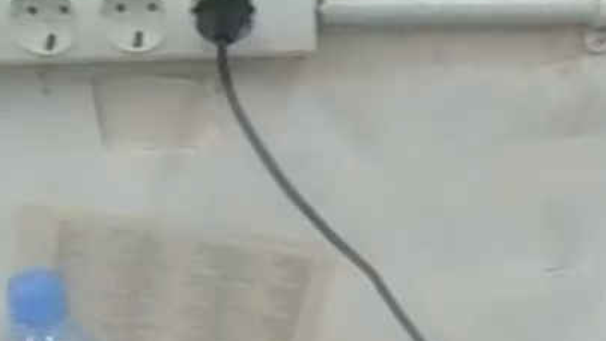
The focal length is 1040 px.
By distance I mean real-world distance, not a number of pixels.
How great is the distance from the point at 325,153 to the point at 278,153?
32 mm

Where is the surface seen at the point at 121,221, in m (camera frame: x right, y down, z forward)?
(-0.125, 0.035, 0.716)

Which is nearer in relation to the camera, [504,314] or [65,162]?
[65,162]

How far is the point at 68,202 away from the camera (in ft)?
2.316

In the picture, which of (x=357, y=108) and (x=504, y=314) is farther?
(x=504, y=314)

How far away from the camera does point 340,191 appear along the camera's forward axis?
2.319 feet

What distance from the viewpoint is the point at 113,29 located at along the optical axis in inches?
24.41

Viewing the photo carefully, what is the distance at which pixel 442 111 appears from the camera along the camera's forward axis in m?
0.693

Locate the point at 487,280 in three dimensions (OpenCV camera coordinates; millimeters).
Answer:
(136, 81, 756)

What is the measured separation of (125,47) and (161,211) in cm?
13.7

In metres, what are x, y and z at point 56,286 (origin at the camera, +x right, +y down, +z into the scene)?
(-0.137, 0.065, 0.576)

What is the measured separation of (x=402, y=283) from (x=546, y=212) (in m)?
0.115

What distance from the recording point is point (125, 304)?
74.6 centimetres

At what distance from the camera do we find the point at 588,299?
2.531ft

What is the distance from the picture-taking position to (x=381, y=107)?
687 mm

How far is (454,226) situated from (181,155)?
0.651ft

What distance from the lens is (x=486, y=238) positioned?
2.428 ft

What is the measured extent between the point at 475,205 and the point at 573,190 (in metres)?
0.070

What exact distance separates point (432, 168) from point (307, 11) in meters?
0.155

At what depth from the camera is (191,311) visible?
2.475ft
